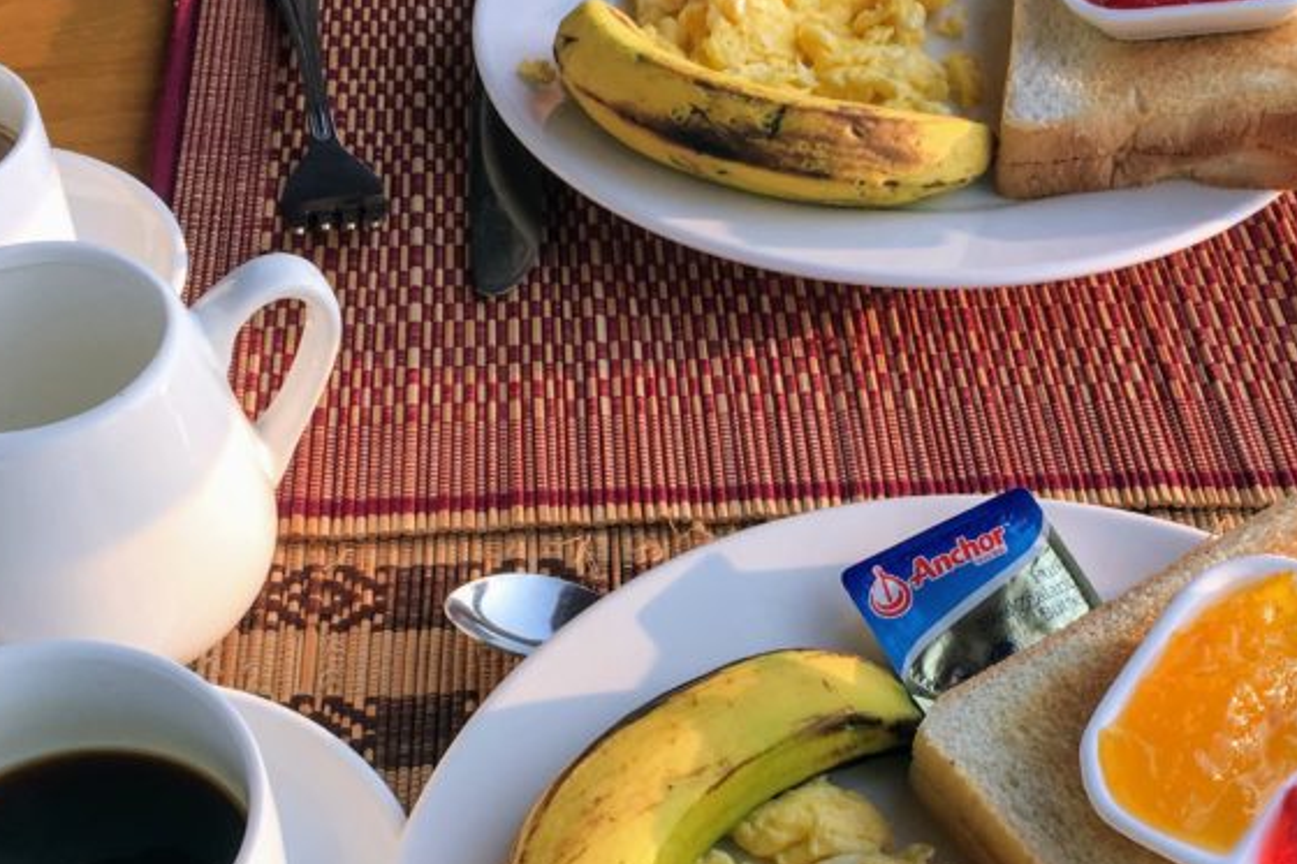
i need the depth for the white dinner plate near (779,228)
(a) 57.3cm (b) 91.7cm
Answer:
a
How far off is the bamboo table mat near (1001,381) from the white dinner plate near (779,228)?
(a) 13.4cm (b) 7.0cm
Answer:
b
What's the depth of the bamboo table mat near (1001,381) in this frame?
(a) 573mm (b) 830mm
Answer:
a
